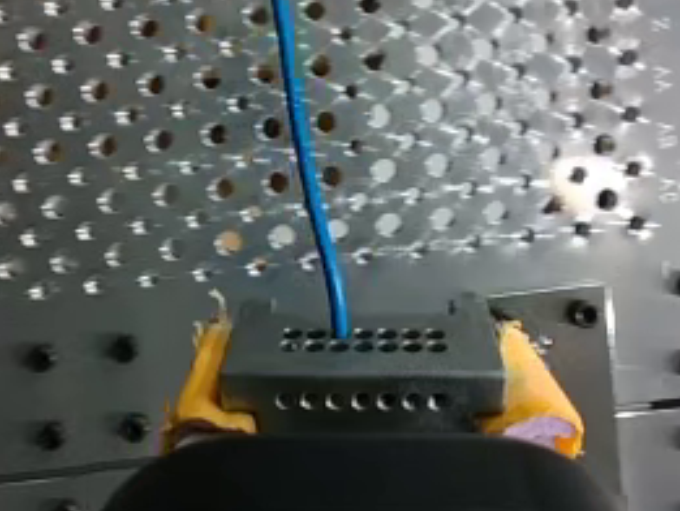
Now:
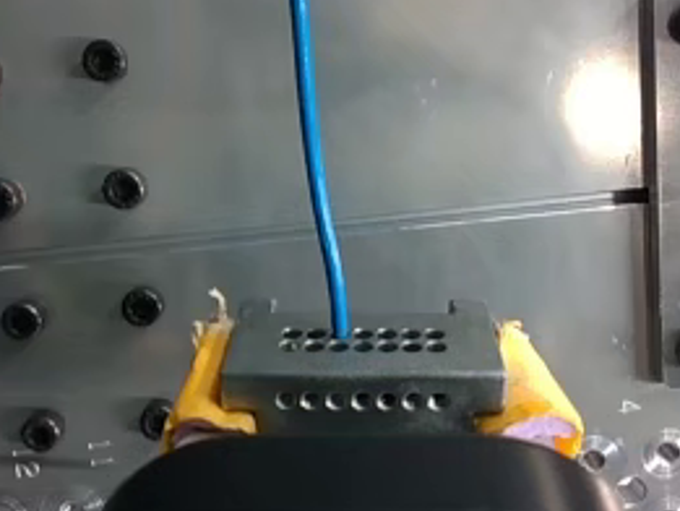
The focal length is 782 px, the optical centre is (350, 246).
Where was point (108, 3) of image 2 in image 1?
[129, 312]
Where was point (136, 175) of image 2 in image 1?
[145, 418]
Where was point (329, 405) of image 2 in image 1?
moved
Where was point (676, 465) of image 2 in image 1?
out of view
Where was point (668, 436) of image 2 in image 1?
out of view
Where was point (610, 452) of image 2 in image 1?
out of view
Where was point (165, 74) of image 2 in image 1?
[164, 354]
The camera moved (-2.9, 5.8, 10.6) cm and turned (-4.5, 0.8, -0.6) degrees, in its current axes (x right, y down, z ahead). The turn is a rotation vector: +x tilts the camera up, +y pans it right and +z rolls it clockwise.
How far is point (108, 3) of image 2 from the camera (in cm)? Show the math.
In image 1: (129, 312)
Lens distortion: small
With the camera's turn undone = (129, 312) rotated by (4.5, -0.8, 0.6) degrees = (118, 248)
Shift in y = 248 - 3 = 245 px
Pixels from centre = 248 - 246 = 2 px
Depth = (focal length × move down - pixels from centre × move ahead) / shift = (782 × 5.8 - 2 × 10.6) / 245 = (4535.6 - 21.2) / 245 = 4514.4 / 245 = 18.4 cm
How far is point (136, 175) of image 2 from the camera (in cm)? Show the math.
In image 1: (145, 418)
Lens distortion: small
With the camera's turn undone = (145, 418) rotated by (4.5, -0.8, 0.6) degrees = (135, 353)
Shift in y = 353 - 175 = 178 px
Pixels from centre = 353 - 246 = 107 px
Depth = (focal length × move down - pixels from centre × move ahead) / shift = (782 × 5.8 - 107 × 10.6) / 178 = (4535.6 - 1134.2) / 178 = 3401.4 / 178 = 19.1 cm
